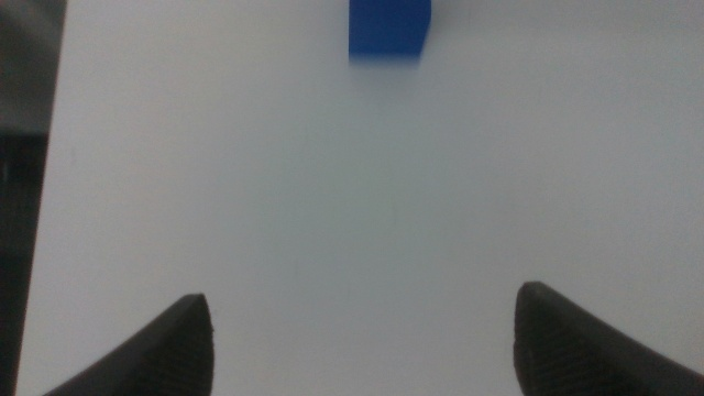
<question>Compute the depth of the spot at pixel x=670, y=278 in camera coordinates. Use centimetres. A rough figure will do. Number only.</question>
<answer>32</answer>
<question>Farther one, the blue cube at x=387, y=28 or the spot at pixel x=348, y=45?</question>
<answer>spot at pixel x=348, y=45</answer>
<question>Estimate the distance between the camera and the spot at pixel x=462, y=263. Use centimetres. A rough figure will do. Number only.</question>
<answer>32</answer>
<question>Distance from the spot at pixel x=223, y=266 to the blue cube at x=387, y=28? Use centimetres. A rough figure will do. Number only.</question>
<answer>18</answer>
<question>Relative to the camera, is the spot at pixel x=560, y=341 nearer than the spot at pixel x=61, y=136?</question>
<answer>yes</answer>
